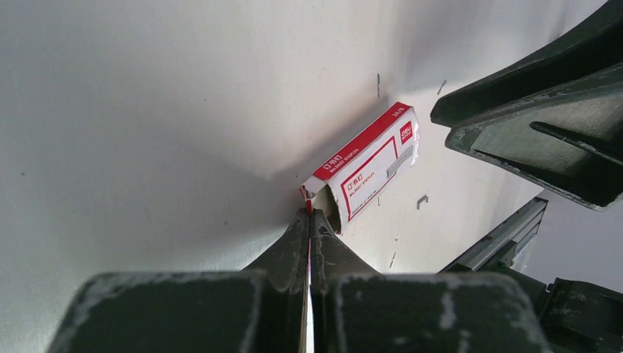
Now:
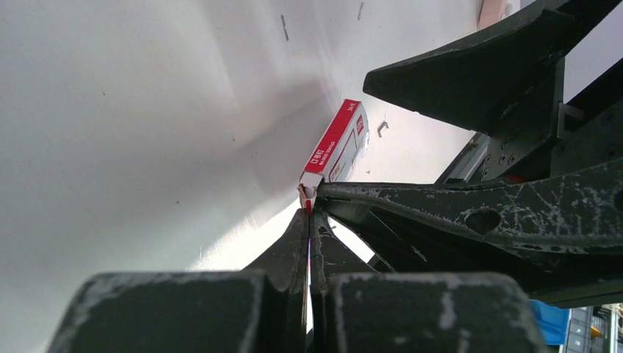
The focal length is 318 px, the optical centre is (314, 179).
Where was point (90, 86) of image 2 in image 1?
[196, 89]
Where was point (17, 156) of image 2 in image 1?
[108, 137]
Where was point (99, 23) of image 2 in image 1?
[227, 34]
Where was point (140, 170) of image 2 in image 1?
[206, 183]
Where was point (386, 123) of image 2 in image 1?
[426, 197]
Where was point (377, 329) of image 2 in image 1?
on the gripper
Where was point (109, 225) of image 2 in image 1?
[157, 228]
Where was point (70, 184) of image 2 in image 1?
[140, 179]
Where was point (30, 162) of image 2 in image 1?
[115, 146]
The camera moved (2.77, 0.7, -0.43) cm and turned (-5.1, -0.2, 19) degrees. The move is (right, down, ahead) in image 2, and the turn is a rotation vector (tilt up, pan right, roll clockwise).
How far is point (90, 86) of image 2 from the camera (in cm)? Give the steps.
In image 1: (196, 89)
Lens distortion: small
Corrected for the turn = (196, 89) rotated by (5.1, 0.2, -19) degrees = (166, 103)
Disparity in x = 166 - 90 = 76 px
Pixels from centre = 166 - 314 = -148 px
Depth = (focal length × move right - pixels from centre × move ahead) / disparity = (318 × 2.77 - (-148) × (-0.43)) / 76 = (880.86 - 63.64) / 76 = 817.22 / 76 = 10.8 cm
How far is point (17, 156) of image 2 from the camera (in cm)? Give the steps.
In image 1: (108, 137)
Lens distortion: small
Corrected for the turn = (108, 137) rotated by (5.1, 0.2, -19) degrees = (101, 178)
Disparity in x = 101 - 17 = 84 px
Pixels from centre = 101 - 314 = -213 px
Depth = (focal length × move right - pixels from centre × move ahead) / disparity = (318 × 2.77 - (-213) × (-0.43)) / 84 = (880.86 - 91.59) / 84 = 789.27 / 84 = 9.4 cm
